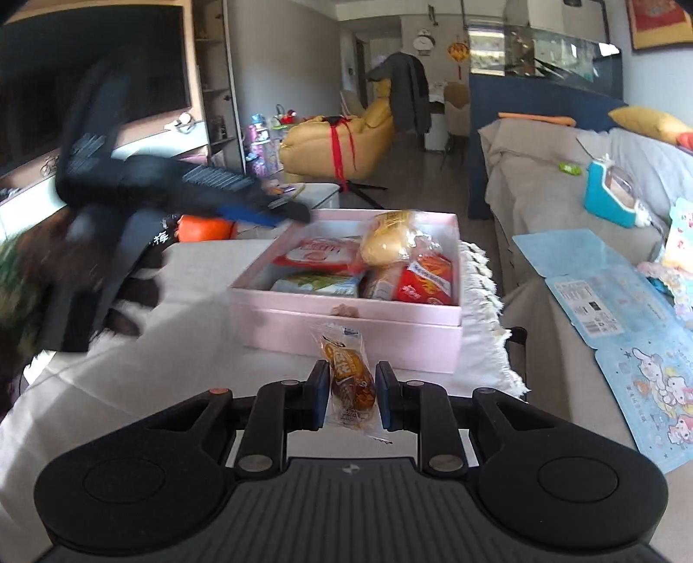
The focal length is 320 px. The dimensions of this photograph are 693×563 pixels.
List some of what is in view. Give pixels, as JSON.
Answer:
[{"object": "box", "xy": [347, 323]}]

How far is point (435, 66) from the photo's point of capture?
4096mm

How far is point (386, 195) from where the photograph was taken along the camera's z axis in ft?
7.626

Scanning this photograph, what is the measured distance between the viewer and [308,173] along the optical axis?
72.76 inches

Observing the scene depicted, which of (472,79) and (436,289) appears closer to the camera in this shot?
(436,289)

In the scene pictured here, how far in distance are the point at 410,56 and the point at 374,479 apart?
2.006 m

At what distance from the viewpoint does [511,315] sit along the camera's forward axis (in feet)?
2.107

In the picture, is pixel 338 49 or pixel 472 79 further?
pixel 338 49

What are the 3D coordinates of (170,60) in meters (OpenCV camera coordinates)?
(-1.346, -1.731, 1.671)

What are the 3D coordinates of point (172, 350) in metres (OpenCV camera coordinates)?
(-0.188, 0.062, 0.300)

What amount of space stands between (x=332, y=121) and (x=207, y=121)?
132.1 centimetres

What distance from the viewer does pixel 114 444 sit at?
0.167 ft

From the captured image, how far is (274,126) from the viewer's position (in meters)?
3.345

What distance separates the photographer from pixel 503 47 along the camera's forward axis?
51.61 inches

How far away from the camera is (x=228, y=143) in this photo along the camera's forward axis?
8.350 ft

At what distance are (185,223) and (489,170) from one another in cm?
152.4

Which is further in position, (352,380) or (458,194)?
(458,194)

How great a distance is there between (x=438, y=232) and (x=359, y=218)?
0.101m
